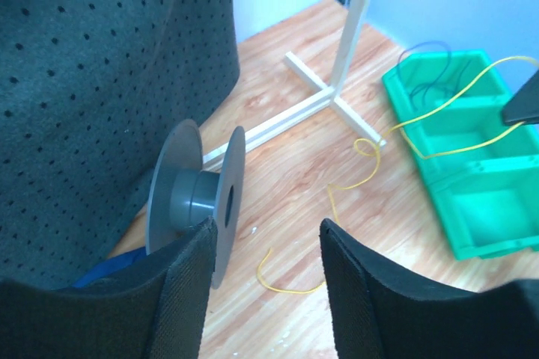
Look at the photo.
What's the distance between the gripper's fingertips and the gray spool @ (195,198) in centimeters?
Answer:
20.4cm
